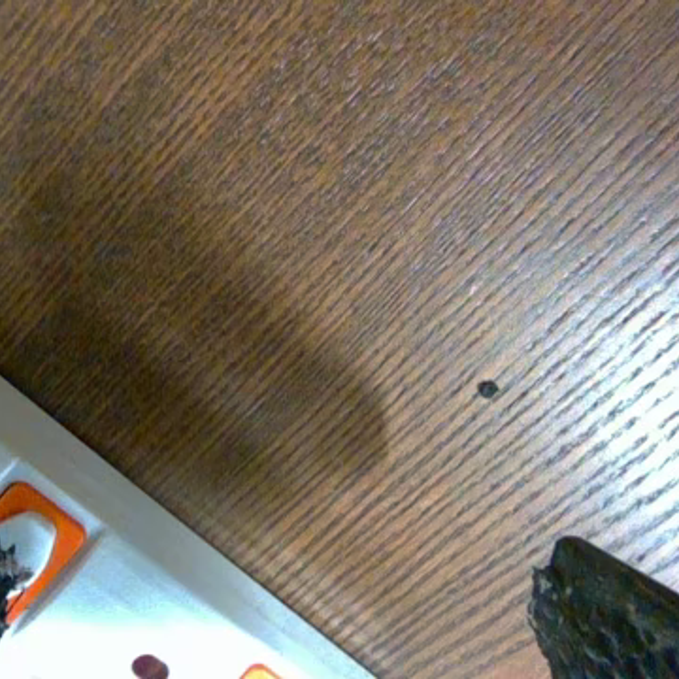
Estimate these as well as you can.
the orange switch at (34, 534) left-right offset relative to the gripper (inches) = left 1.6
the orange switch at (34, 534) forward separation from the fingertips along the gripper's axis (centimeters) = 0.7
